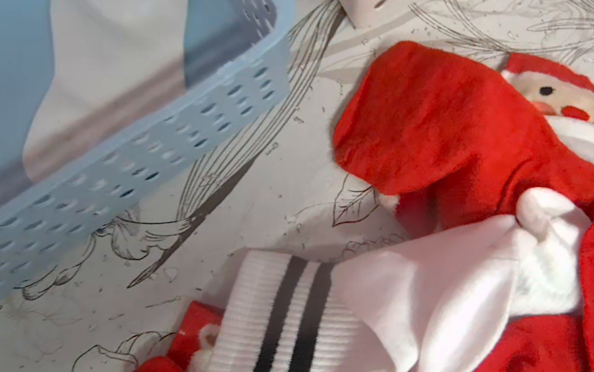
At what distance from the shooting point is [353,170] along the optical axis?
24.7 centimetres

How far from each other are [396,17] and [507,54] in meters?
0.08

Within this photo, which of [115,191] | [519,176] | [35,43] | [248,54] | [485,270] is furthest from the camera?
[35,43]

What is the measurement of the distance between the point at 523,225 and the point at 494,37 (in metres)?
0.13

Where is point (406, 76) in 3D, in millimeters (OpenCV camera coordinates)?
(64, -60, 239)

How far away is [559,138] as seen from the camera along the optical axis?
0.20m

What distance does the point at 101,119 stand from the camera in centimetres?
27.5

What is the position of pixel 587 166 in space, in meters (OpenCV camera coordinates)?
(0.152, -0.010, 0.197)

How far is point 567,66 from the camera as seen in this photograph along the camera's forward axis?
253 mm

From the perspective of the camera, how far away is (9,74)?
0.29 m

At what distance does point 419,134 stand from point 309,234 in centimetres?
8.5

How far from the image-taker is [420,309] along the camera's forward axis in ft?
0.57

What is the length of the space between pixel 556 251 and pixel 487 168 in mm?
52

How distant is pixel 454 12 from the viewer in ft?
0.88

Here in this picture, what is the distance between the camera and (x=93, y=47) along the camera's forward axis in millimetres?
283

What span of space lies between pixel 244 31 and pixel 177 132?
9.2cm

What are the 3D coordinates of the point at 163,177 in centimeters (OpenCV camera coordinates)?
(-7.2, -0.5, 26.2)

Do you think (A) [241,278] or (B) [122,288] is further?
(B) [122,288]

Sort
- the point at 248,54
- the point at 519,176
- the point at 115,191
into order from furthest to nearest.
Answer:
the point at 115,191
the point at 519,176
the point at 248,54

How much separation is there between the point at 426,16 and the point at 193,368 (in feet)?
0.79

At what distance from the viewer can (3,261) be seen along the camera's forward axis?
0.745 ft

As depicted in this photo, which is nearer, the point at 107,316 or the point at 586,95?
the point at 586,95
